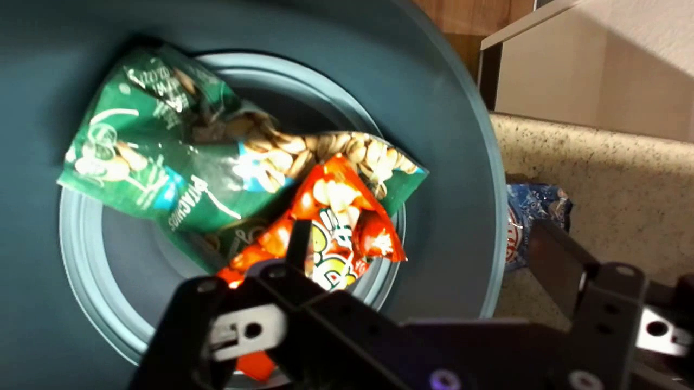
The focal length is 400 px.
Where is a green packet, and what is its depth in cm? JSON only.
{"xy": [181, 156], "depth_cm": 22.0}
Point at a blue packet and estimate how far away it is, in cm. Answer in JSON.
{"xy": [538, 201], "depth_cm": 35.7}
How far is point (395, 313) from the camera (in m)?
0.279
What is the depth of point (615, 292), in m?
0.100
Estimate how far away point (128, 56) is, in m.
0.235
